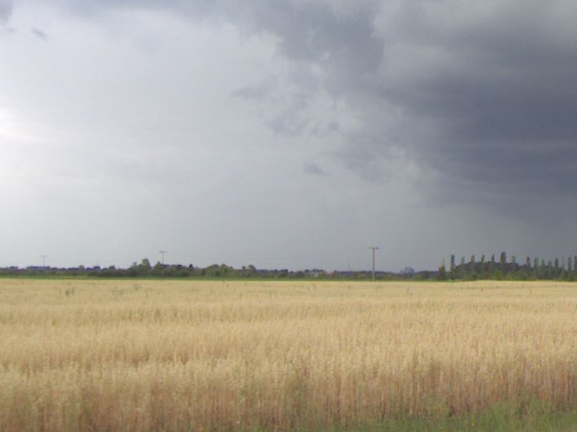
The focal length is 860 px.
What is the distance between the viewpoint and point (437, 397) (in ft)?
27.7

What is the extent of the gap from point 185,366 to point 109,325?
2.87 metres

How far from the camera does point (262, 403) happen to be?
26.6 feet

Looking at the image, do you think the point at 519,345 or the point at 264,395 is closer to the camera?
the point at 264,395

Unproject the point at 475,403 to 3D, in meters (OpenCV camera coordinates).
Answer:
(2.00, 1.92, 8.89)

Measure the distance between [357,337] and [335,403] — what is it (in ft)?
6.92

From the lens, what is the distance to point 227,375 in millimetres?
8086

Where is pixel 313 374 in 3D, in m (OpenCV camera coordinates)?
(0.26, 1.50, 8.41)

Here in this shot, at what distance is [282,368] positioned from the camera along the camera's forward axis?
8250 millimetres

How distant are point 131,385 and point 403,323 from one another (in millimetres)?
4708

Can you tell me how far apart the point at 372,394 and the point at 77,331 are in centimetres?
342

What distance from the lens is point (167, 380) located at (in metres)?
7.98

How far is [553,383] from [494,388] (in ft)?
3.38

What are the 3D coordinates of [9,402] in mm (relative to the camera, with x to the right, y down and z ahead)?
(-2334, 1514, 7359)

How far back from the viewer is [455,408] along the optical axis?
28.8ft

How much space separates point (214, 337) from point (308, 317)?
2.57m

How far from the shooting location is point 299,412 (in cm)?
775

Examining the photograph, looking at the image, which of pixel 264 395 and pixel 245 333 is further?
pixel 245 333

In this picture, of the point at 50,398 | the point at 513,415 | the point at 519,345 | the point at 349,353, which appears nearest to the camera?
the point at 50,398

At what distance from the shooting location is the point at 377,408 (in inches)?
333

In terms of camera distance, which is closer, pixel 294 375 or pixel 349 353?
pixel 294 375

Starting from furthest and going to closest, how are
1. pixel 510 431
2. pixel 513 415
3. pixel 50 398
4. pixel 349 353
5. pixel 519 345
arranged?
pixel 519 345, pixel 349 353, pixel 513 415, pixel 510 431, pixel 50 398

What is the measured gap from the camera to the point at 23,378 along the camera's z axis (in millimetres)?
7418
